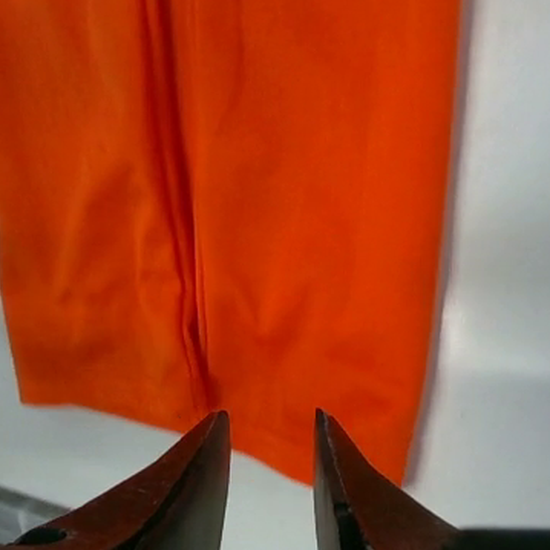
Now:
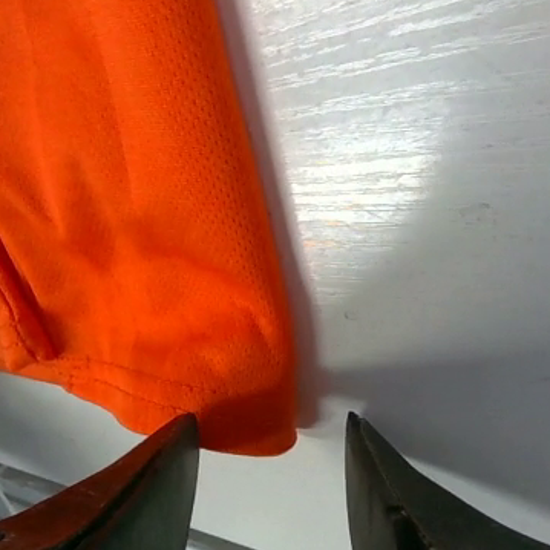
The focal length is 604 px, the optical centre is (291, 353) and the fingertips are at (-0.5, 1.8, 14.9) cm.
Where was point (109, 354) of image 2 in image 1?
[255, 417]
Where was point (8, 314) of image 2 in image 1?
[188, 376]
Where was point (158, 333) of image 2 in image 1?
[303, 408]
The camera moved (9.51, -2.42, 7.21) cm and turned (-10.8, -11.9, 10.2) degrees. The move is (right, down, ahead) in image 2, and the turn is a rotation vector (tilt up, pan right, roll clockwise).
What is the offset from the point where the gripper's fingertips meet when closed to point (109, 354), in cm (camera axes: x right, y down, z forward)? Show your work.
Match in image 1: (255, 417)
Lens distortion: small
Without the rotation = (255, 417) rotated by (10.8, 11.9, -10.2) degrees = (383, 297)
Parallax in x = 383 − 109 = 274 px
Pixels from centre = 383 − 291 = 92 px
Depth = (focal length × move right − pixels from centre × move ahead) ÷ parallax = (604 × 9.51 − 92 × 7.21) ÷ 274 = (5744.04 − 663.32) ÷ 274 = 5080.72 ÷ 274 = 18.5 cm
Right of the camera = (x − centre x) × depth ÷ focal length = (109 − 291) × 18.5 ÷ 604 = -5.6 cm
Down from the camera = (y − centre y) × depth ÷ focal length = (354 − 353) × 18.5 ÷ 604 = 0.0 cm
Offset = (right, down, depth) − fingertips = (-5.6, 0.0, 18.5) − (-0.5, 1.8, 14.9) = (-5.1, -1.8, 3.6) cm
Would closing now pinch that exact spot? no
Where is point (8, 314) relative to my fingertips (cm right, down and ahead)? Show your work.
Match in image 1: (188, 376)
Lens distortion: small
Without the rotation = (188, 376) rotated by (10.8, 11.9, -10.2) degrees = (309, 269)
Parallax in x = 309 − 8 = 301 px
Pixels from centre = 309 − 291 = 18 px
Depth = (focal length × move right − pixels from centre × move ahead) ÷ parallax = (604 × 9.51 − 18 × 7.21) ÷ 301 = (5744.04 − 129.78) ÷ 301 = 5614.26 ÷ 301 = 18.7 cm
Right of the camera = (x − centre x) × depth ÷ focal length = (8 − 291) × 18.7 ÷ 604 = -8.8 cm
Down from the camera = (y − centre y) × depth ÷ focal length = (314 − 353) × 18.7 ÷ 604 = -1.2 cm
Offset = (right, down, depth) − fingertips = (-8.8, -1.2, 18.7) − (-0.5, 1.8, 14.9) = (-8.3, -3.0, 3.8) cm
Would closing now pinch that exact spot? no
